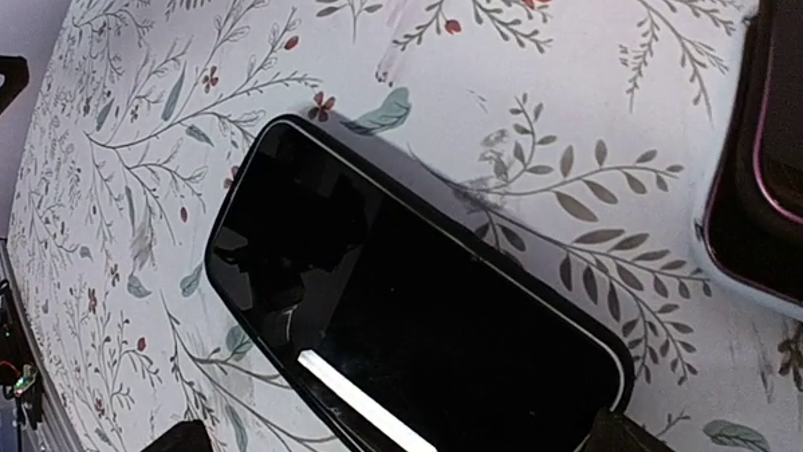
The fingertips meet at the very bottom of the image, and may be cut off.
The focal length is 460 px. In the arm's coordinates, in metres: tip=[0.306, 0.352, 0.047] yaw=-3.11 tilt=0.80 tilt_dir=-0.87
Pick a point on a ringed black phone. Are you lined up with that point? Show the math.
Ringed black phone: at (465, 380)
Spot straight below the gripper: (453, 419)
Error right in the image ≈ 0.004 m
Error up in the image ≈ 0.012 m
Image right, in the arm's axes = (cos(yaw), sin(yaw)) = (cos(-3.11), sin(-3.11)) = (-1.000, -0.032)
Image up, in the arm's axes = (-sin(yaw), cos(yaw)) = (0.032, -1.000)
Move = error right × image right + error up × image up = 0.004 × (-1.000, -0.032) + 0.012 × (0.032, -1.000) = (-0.004, -0.012) m
New position = tip + move = (0.306, 0.352) + (-0.004, -0.012) = (0.302, 0.340) m
Length of the move = √((-0.004)² + (-0.012)²) = 0.013 m
Lined up (within 0.02 m)? 0.013 < 0.02, so yes
